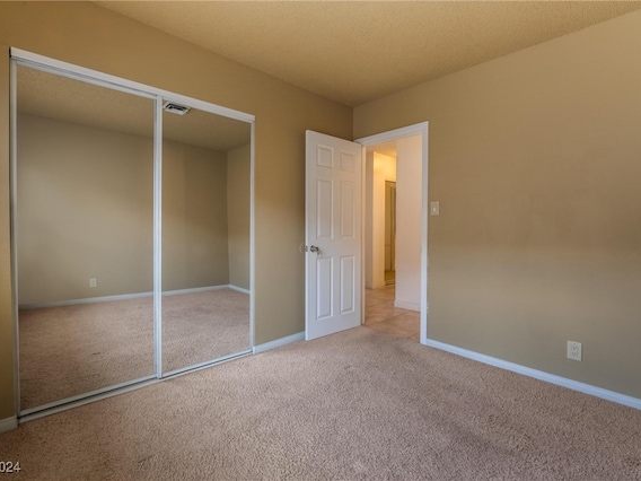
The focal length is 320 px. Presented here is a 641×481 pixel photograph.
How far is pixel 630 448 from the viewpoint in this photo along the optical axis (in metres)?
1.69

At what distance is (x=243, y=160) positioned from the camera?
3.02 metres

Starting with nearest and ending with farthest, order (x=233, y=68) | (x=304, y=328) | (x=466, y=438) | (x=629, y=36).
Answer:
(x=466, y=438) → (x=629, y=36) → (x=233, y=68) → (x=304, y=328)

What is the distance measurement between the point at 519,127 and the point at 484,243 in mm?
978

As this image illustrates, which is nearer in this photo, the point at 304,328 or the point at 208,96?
the point at 208,96

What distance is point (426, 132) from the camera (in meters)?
3.13

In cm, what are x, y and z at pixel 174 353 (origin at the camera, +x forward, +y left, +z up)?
(270, 125, -97)

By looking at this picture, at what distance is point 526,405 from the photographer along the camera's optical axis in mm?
2096

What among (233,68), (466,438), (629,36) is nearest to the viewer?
(466,438)

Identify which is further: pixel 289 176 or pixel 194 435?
pixel 289 176

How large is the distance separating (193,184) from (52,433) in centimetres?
204

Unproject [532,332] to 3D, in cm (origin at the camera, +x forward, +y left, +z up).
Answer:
(253, -168, -73)

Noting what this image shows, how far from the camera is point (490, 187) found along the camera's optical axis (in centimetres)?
273

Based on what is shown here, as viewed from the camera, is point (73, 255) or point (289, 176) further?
point (289, 176)

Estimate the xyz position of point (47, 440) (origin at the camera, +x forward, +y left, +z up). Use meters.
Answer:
(1.70, 1.47, -1.08)

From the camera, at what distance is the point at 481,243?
9.16 ft

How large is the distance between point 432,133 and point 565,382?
2327mm

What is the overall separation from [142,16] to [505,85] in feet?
9.17

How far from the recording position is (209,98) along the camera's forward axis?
2.61 m

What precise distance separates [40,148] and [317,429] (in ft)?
8.18

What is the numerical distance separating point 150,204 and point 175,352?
1.27 metres

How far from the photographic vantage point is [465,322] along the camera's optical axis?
291 cm

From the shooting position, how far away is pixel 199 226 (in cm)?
306
